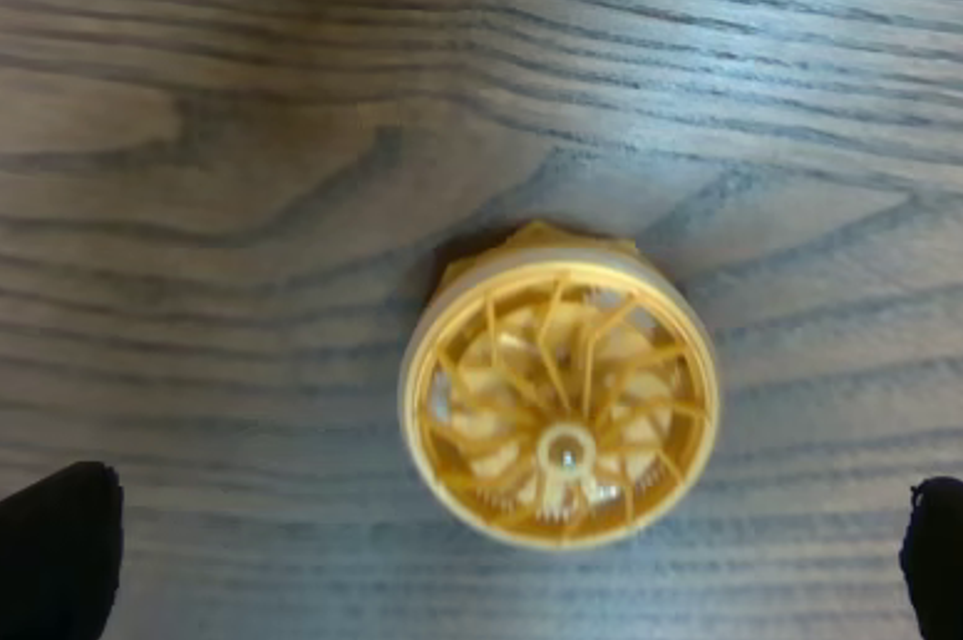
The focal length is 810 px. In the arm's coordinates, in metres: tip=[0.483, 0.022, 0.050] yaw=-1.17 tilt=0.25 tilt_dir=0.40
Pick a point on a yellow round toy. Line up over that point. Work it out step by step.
Yellow round toy: at (557, 375)
Going straight down, the gripper lands at: (512, 397)
Gap right in the picture ~ 0.007 m
Gap up in the picture ~ 0.004 m
Picture right, in the arm's axes = (cos(yaw), sin(yaw)) = (cos(-1.17), sin(-1.17)) = (0.390, -0.921)
Picture up, in the arm's axes = (-sin(yaw), cos(yaw)) = (0.921, 0.390)
Move = gap right * picture right + gap up * picture up = 0.007 * (0.390, -0.921) + 0.004 * (0.921, 0.390) = (0.006, -0.005) m
New position = tip + move = (0.483, 0.022) + (0.006, -0.005) = (0.489, 0.017) m
Distance to move = sqrt(0.006**2 + (-0.005)**2) = 0.008 m
Lined up before the move (within 0.02 m)? 0.008 < 0.02, so yes
